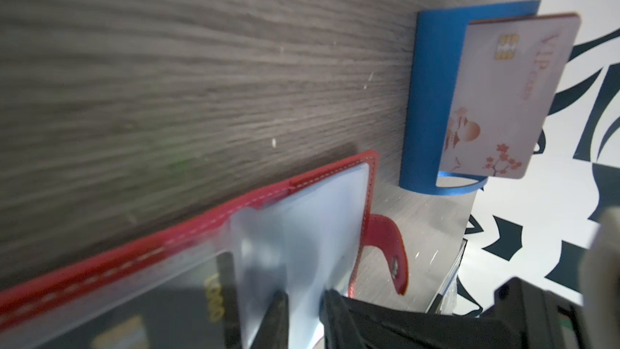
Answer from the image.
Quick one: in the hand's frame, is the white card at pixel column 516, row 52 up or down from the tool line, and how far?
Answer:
8.2 centimetres up
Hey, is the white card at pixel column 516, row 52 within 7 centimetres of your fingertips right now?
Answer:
No
